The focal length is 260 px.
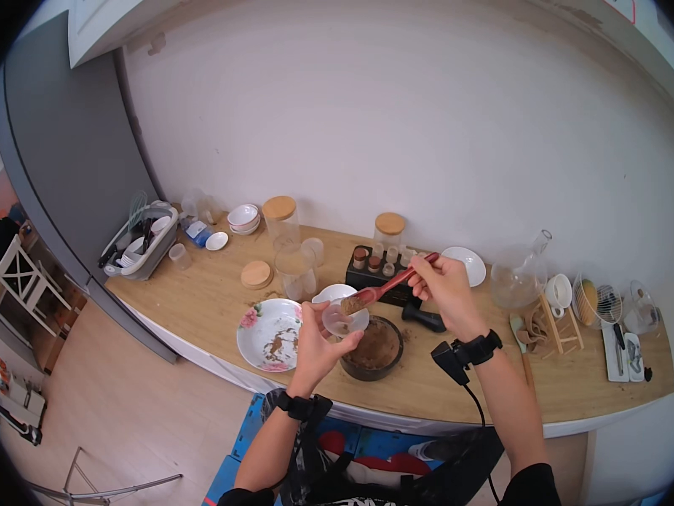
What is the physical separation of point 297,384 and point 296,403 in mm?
29

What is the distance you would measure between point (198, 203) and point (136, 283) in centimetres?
39.2

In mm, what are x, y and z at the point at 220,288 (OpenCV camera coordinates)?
(-350, 106, 718)

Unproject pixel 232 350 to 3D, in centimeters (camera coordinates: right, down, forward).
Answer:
(-26.7, 24.5, 58.4)

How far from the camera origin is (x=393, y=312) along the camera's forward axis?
2.115ft

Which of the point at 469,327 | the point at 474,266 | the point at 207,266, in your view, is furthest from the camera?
the point at 207,266

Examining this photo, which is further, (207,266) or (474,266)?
(207,266)

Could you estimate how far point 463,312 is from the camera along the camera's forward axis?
28.9 cm

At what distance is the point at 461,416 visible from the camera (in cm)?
47.7

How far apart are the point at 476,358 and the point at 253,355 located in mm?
488

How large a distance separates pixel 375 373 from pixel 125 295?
0.86 meters

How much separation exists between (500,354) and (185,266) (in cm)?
89.7

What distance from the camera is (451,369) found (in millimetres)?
319

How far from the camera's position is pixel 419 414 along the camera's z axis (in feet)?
1.60

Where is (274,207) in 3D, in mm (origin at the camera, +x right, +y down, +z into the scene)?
(-177, -129, 717)

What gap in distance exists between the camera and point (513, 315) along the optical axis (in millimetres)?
605

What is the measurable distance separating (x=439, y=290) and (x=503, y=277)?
1.489 feet

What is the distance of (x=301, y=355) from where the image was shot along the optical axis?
1.208 feet

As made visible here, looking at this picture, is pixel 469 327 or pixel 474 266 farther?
pixel 474 266

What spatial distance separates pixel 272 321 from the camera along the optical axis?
641 millimetres

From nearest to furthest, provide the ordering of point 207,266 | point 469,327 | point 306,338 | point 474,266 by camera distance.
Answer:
point 469,327
point 306,338
point 474,266
point 207,266

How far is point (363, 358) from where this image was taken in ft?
1.64

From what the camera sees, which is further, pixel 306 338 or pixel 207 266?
pixel 207 266
